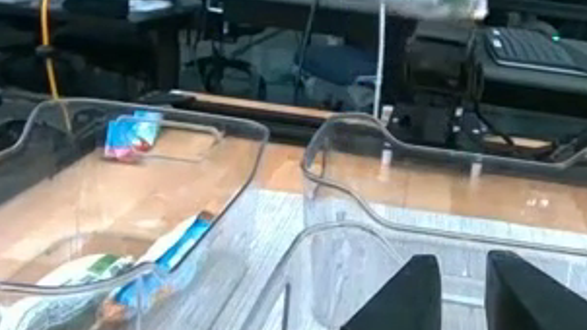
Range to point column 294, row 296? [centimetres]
That's 45.6 centimetres.
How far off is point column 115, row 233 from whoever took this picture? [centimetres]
Point column 115, row 233 sits about 53.1 centimetres away.
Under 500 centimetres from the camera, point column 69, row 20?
yes
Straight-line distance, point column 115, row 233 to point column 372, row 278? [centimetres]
Roughly 21.1 centimetres in a straight line.
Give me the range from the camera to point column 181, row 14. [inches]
Estimated at 84.5 inches.
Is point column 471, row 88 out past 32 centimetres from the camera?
yes
